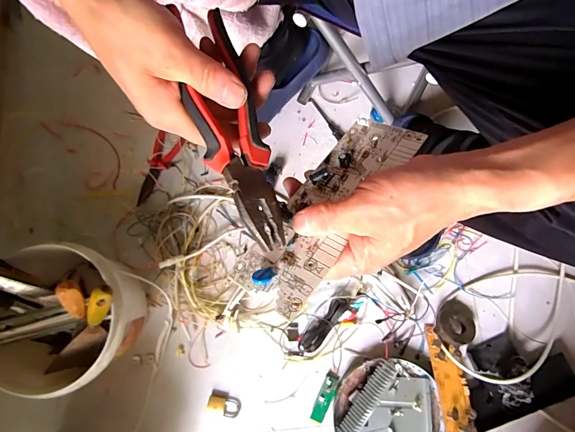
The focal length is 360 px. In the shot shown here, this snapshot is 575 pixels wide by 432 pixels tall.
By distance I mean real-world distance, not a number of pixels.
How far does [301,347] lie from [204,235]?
0.285 meters

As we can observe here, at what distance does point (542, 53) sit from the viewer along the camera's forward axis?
1.103 feet

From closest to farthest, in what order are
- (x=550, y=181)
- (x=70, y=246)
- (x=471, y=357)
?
1. (x=550, y=181)
2. (x=70, y=246)
3. (x=471, y=357)

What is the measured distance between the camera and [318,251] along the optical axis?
27.2 cm

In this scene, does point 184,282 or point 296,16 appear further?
point 184,282

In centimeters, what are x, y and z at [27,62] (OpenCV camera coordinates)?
(-57.9, -34.3, 80.8)

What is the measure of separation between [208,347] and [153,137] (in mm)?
436

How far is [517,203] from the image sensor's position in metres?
0.234

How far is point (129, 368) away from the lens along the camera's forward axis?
676 millimetres

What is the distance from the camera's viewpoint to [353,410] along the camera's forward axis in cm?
62.7

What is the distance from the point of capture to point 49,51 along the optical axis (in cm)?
81.3

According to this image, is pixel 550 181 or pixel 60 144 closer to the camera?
pixel 550 181

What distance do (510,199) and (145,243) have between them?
0.630 metres

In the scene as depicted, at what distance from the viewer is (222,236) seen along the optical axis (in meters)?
0.701

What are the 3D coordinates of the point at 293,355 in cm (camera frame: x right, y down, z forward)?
(1.1, 25.9, 66.9)

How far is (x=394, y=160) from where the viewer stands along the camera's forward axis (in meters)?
0.299

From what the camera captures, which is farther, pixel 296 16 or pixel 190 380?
pixel 190 380

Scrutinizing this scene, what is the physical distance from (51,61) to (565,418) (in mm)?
1244

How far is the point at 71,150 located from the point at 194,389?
552 mm

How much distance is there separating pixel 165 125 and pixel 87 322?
0.425 m

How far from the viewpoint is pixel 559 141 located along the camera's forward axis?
238mm

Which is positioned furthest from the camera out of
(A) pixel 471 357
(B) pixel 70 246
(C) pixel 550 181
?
(A) pixel 471 357

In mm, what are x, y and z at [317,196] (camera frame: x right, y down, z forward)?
(25, -16, 303)
